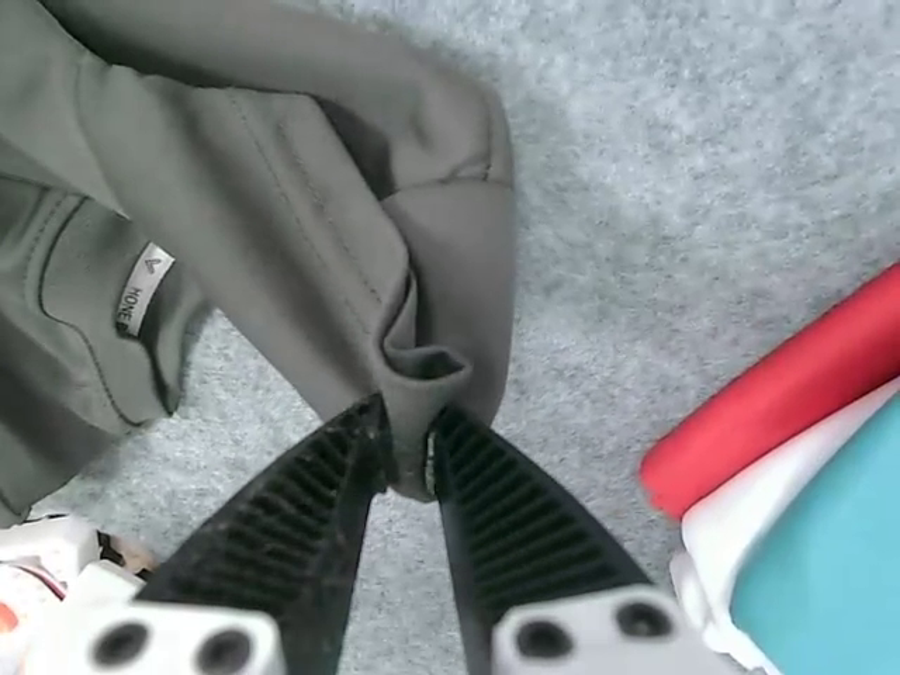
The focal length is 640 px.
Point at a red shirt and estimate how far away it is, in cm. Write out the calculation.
Location: (768, 409)
Edges: (760, 361), (808, 428)
Apparent span = sqrt((808 - 760)^2 + (428 - 361)^2) = 82 px
Physical span: about 2.2 cm
Depth = focal length * physical span / apparent span = 640 * 2.2 / 82 = 17.2 cm
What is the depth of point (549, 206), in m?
0.173
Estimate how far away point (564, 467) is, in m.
0.218
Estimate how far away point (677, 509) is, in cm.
19.6
